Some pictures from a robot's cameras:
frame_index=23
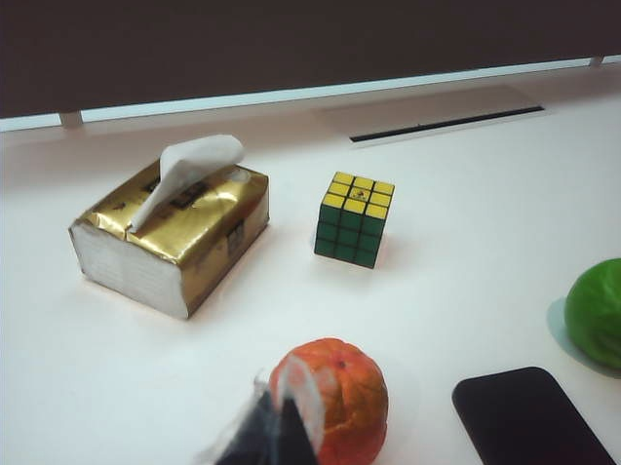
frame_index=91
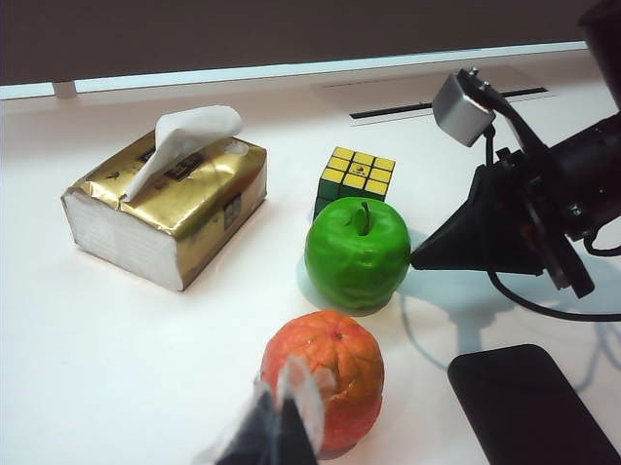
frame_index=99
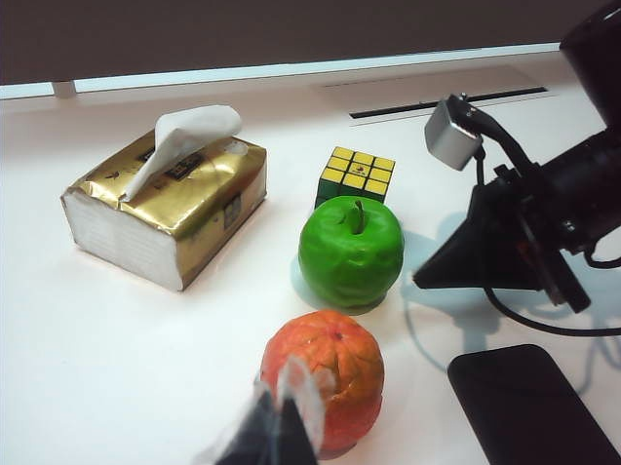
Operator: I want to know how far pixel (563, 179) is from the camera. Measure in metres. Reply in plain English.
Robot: Close to 0.254 m.
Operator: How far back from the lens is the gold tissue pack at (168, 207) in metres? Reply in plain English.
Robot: Looks like 0.315 m.
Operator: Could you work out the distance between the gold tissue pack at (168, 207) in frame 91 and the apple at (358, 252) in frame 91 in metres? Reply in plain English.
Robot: ~0.137 m
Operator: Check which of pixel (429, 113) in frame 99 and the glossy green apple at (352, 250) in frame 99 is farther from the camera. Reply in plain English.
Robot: That's pixel (429, 113) in frame 99.
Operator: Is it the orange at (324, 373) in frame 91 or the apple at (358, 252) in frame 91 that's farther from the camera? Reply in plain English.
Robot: The apple is deeper.
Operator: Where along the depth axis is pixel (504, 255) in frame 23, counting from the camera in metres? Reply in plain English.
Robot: I'd estimate 0.431 m.
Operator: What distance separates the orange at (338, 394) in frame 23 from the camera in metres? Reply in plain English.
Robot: Roughly 0.229 m from the viewpoint.
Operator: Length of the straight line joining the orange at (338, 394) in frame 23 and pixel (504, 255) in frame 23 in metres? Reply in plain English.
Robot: I get 0.275 m.
